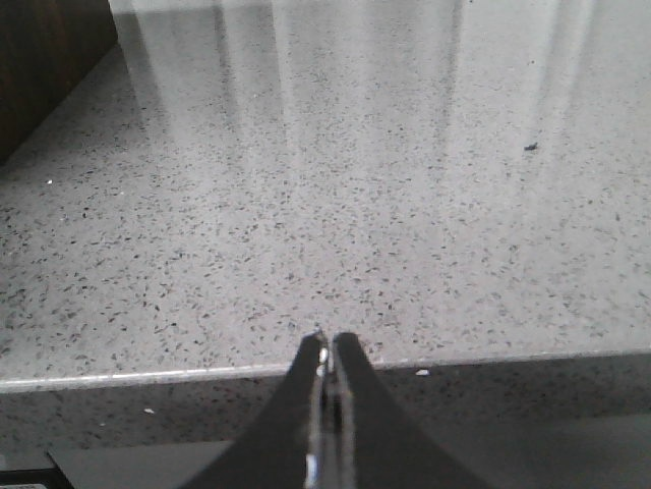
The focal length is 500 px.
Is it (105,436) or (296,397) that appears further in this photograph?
(105,436)

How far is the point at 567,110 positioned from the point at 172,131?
24.1cm

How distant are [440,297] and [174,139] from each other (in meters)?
0.19

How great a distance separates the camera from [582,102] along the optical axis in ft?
1.03

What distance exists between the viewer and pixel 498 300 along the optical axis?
18.3 centimetres

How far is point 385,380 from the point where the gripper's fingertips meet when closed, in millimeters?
53

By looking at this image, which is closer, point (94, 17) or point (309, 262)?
point (309, 262)

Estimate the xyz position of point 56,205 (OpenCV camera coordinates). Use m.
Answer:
(-0.134, -0.014, 0.246)

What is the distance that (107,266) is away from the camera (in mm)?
208

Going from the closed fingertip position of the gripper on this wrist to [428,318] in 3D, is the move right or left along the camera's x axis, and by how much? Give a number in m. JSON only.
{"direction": "right", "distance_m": 0.035}

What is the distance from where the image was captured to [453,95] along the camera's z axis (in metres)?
0.33

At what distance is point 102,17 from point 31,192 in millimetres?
234

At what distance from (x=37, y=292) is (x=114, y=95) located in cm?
20.0

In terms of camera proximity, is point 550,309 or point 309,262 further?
point 309,262

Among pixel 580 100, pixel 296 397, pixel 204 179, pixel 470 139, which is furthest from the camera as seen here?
pixel 580 100

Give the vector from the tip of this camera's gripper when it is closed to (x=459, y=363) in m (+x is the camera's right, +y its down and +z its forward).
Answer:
(0.041, 0.010, 0.045)

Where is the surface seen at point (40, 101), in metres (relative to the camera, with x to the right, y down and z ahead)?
(-0.183, -0.084, 0.318)

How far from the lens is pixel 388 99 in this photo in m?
0.33

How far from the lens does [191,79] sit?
371mm

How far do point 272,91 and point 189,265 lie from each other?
0.18 meters

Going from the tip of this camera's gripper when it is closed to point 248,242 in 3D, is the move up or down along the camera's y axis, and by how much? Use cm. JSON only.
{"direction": "up", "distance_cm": 2.8}

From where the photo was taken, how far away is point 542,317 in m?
0.18

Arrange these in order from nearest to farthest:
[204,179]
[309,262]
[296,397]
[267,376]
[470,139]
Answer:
1. [296,397]
2. [267,376]
3. [309,262]
4. [204,179]
5. [470,139]

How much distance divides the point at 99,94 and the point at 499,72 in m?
0.29

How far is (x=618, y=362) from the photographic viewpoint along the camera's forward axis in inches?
6.43

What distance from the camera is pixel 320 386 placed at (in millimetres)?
89

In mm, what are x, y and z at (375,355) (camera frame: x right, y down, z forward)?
(15, 40, 166)
